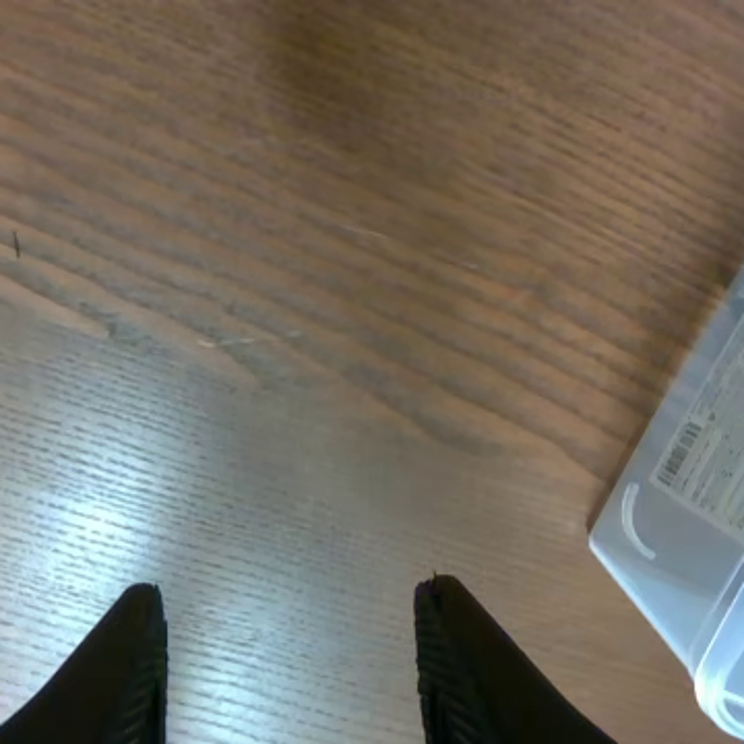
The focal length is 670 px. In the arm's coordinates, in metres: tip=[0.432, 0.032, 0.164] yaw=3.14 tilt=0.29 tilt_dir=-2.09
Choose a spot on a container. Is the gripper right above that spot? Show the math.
Container: pixel (730, 575)
Where the gripper would land: (257, 370)
Gap right in the image ≈ 0.143 m
Gap up in the image ≈ -0.051 m
Image right, in the arm's axes = (cos(yaw), sin(yaw)) = (cos(3.14), sin(3.14)) = (-1.000, 0.002)
Image up, in the arm's axes = (-sin(yaw), cos(yaw)) = (-0.002, -1.000)
Move = gap right × image right + gap up × image up = 0.143 × (-1.000, 0.002) + (-0.051) × (-0.002, -1.000) = (-0.143, 0.051) m
New position = tip + move = (0.432, 0.032) + (-0.143, 0.051) = (0.289, 0.083) m
Distance to move = √((-0.143)² + 0.051²) = 0.152 m
Lined up (within 0.02 m)? 0.152 ≥ 0.02, so no
